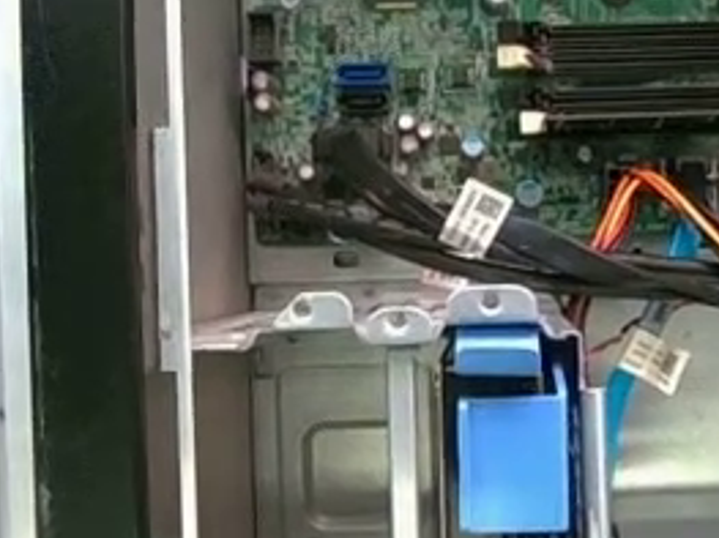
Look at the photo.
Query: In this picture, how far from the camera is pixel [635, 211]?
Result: around 30.8 cm
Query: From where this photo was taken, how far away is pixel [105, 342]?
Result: around 19.8 cm
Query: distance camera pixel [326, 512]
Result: around 36.8 cm
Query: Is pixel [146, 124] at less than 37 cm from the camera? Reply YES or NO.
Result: YES
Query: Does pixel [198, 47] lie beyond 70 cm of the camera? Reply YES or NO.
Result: NO
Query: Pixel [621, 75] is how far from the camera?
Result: around 33.2 cm
